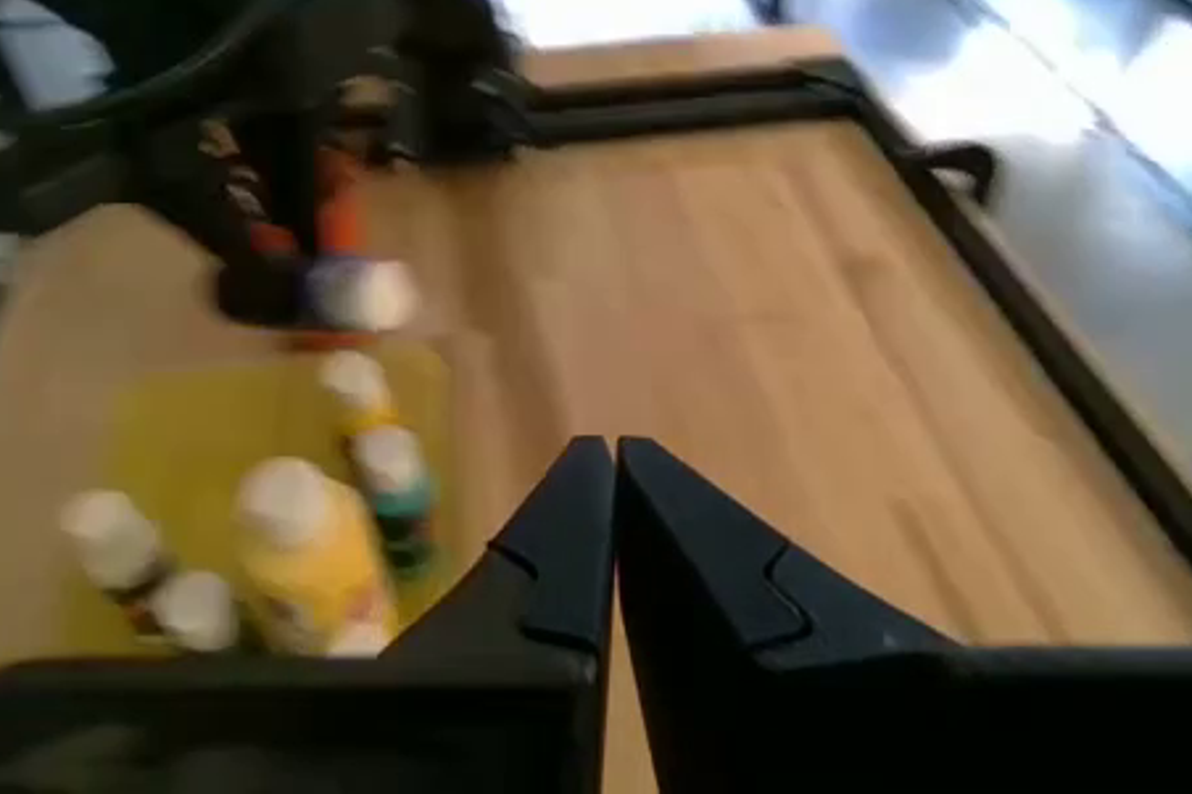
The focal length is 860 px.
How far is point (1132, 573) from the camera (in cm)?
46.1
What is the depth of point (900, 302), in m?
0.618
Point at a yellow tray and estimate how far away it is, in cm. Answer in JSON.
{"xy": [212, 420], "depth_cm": 55.2}
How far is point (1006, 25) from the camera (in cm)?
271.9
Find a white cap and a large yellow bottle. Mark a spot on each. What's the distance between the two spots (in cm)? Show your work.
White cap: pixel (280, 513), depth ≈ 31.3 cm
Large yellow bottle: pixel (317, 594), depth ≈ 33.3 cm
Gap across the image ≈ 3.8 cm
Depth gap = 33.3 - 31.3 = 2.0 cm
Straight-line distance = sqrt(gap across the image^2 + depth gap^2) = sqrt(3.8^2 + 2.0^2) = 4.3 cm
